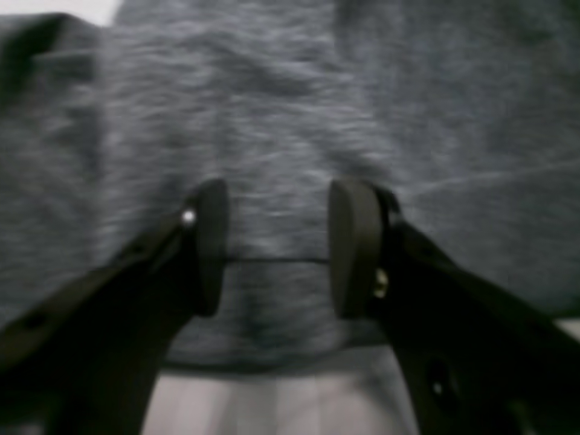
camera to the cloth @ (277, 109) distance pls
About 0.159 m
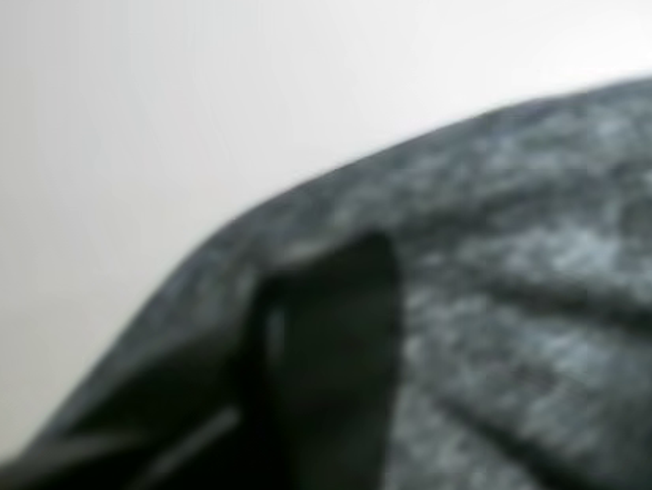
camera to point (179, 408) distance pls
About 0.082 m
